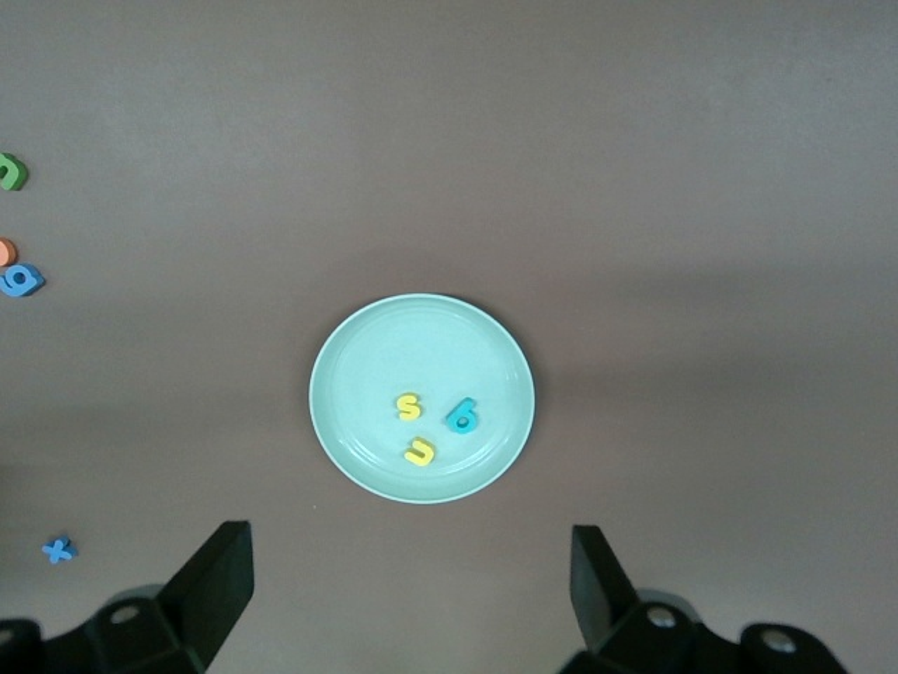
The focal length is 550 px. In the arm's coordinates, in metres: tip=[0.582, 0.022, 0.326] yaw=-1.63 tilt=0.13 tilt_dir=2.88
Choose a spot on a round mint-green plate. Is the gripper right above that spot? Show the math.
Round mint-green plate: pixel (431, 347)
Where the gripper would land: (446, 318)
Gap right in the picture: about -0.013 m
Gap up in the picture: about -0.028 m
Picture right, in the arm's axes = (cos(yaw), sin(yaw)) = (cos(-1.63), sin(-1.63)) = (-0.059, -0.998)
Picture up, in the arm's axes = (-sin(yaw), cos(yaw)) = (0.998, -0.059)
Move = gap right * picture right + gap up * picture up = -0.013 * (-0.059, -0.998) + (-0.028) * (0.998, -0.059) = (-0.027, 0.015) m
Goal = tip + move = (0.582, 0.022) + (-0.027, 0.015) = (0.555, 0.037) m
Distance to move = sqrt((-0.027)^2 + 0.015^2) = 0.031 m
Lined up (within 0.02 m)? 0.031 >= 0.02, so no
